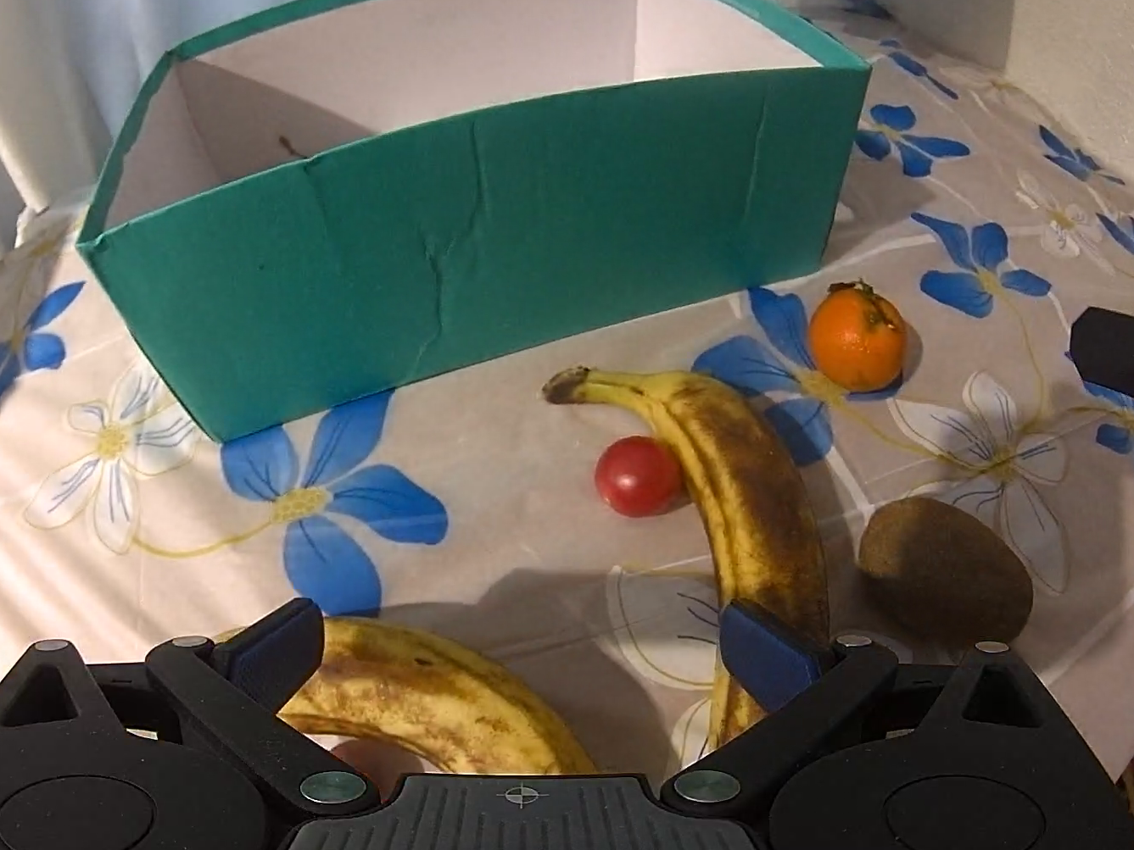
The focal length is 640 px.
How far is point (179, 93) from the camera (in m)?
0.277
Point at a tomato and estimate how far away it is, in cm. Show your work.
Pixel: (637, 476)
Edge pixels: (596, 489), (680, 465)
Apparent span = √((680 - 596)² + (489 - 465)²) = 87 px
Real span ≈ 2.9 cm
Depth = focal length × real span / apparent span = 640 × 2.9 / 87 = 21.3 cm
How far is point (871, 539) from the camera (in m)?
0.178
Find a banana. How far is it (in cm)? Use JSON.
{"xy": [747, 485], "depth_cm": 18.2}
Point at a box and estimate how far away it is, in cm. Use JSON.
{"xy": [484, 247], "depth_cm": 20.5}
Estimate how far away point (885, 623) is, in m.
0.182
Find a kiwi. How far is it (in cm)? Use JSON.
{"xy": [942, 569], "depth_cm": 16.1}
